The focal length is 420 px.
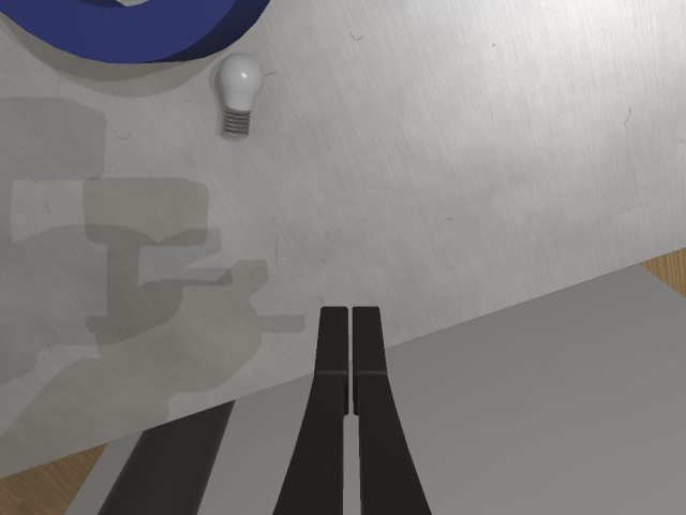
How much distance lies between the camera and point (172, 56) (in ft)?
0.506

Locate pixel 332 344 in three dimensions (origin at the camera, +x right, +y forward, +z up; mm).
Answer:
(-2, 92, -19)

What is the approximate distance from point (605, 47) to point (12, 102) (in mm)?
278

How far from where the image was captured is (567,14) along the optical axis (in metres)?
0.185

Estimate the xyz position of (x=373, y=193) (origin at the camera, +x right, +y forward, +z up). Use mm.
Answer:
(16, 221, 33)

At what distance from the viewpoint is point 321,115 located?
205mm

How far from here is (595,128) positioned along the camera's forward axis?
0.205 meters

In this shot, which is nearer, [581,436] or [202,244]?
[202,244]

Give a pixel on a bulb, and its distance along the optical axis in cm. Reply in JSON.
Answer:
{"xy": [239, 90], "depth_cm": 18.3}

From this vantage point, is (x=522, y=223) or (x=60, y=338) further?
(x=60, y=338)

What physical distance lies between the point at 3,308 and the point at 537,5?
1.080ft

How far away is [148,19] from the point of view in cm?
14.6

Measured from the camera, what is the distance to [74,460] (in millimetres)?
1353

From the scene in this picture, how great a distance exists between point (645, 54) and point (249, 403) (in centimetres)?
70.8

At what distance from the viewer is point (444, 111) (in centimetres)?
20.3

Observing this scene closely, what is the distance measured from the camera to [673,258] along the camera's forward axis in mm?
1009

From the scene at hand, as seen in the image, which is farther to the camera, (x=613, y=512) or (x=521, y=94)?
(x=613, y=512)

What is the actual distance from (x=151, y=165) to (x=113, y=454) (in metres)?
0.759
